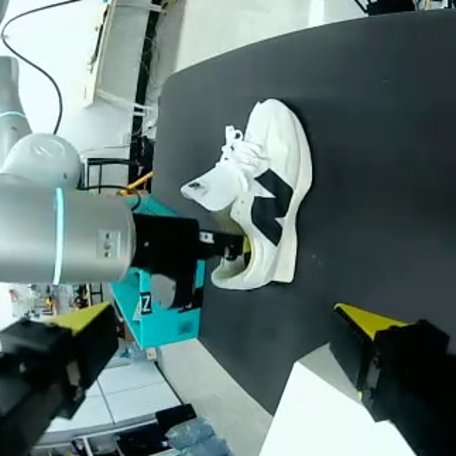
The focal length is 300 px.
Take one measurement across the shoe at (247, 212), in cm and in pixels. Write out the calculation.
Real span ≈ 24.8 cm
Edge pixels: (247, 124), (247, 288)
Span in the image = 288 − 124 = 164 px
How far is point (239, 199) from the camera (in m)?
0.39
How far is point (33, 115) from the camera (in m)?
2.64
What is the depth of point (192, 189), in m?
0.38
